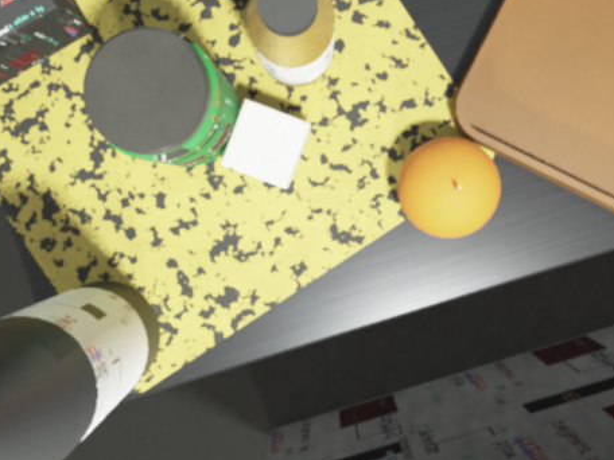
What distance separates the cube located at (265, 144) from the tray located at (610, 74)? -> 233 mm
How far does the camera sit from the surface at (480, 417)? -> 1175 mm
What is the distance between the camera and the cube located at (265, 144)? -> 485 mm
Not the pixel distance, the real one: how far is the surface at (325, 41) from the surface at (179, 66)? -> 83 mm
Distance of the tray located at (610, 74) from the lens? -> 518 mm
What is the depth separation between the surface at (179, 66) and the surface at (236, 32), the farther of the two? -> 131 mm
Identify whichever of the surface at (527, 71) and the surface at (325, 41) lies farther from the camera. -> the surface at (527, 71)
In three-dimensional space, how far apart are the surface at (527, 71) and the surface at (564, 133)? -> 48 mm
